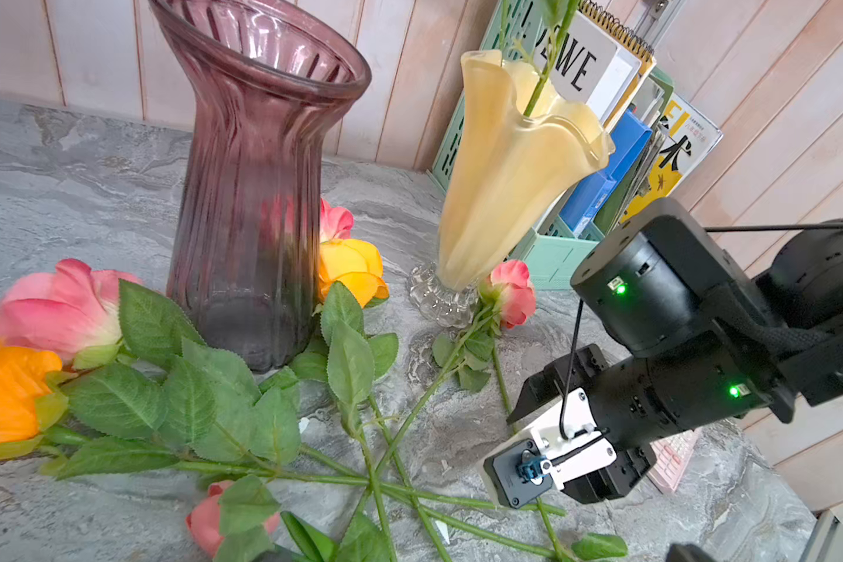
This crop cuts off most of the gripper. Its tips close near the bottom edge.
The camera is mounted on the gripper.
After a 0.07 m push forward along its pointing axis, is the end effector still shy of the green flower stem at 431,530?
yes

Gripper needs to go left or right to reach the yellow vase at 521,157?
right

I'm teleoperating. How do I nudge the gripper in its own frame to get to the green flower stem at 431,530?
Measured from the fingertips in gripper coordinates, the green flower stem at 431,530 lies 0.035 m to the left, 0.165 m down and 0.139 m forward.

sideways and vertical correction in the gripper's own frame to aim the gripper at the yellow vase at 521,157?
The alignment correction needed for the yellow vase at 521,157 in gripper coordinates is 0.032 m to the right and 0.067 m up.

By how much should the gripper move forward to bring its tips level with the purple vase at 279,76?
About 0.134 m, forward only.

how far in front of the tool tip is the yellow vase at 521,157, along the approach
Roughly 0.260 m.

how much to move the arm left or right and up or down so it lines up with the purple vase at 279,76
You'd go 0.084 m to the left and 0.105 m up.

